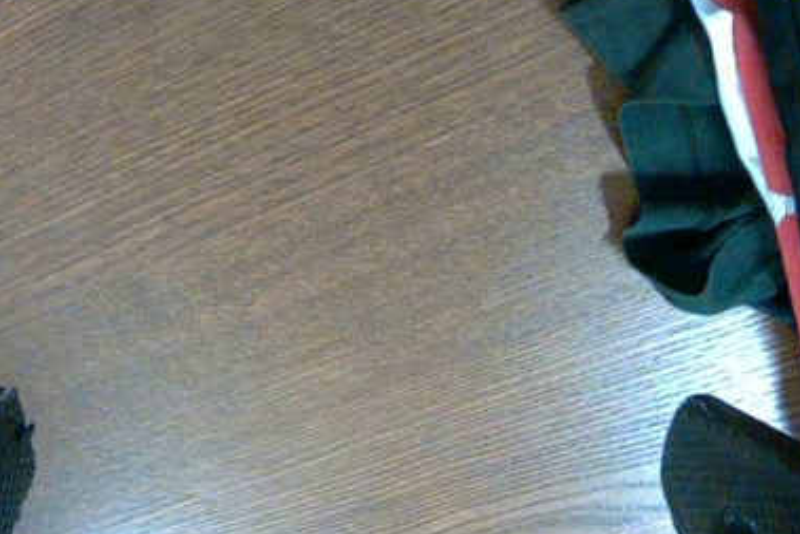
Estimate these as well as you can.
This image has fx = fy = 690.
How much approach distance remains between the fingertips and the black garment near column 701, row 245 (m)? Around 0.136 m forward.
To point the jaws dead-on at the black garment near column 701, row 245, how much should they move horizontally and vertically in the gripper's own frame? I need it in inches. Move 4.9 in to the right and 2.0 in down.
